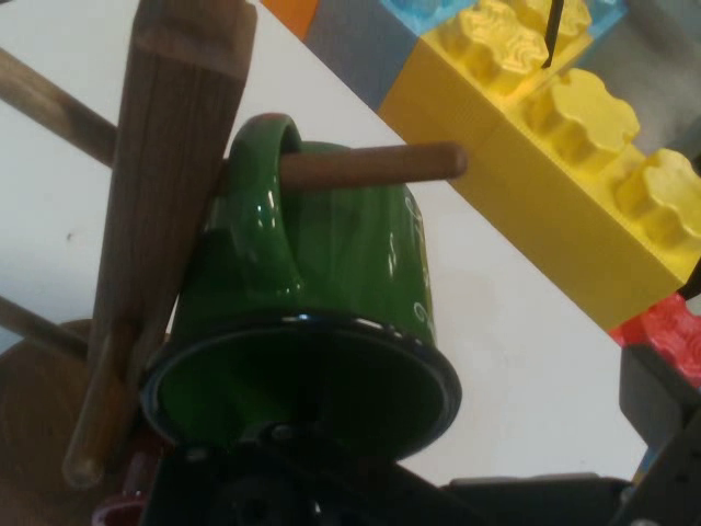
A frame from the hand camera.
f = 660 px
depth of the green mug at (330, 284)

6.6 inches

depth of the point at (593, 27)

39.3 inches

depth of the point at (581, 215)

32.5 inches

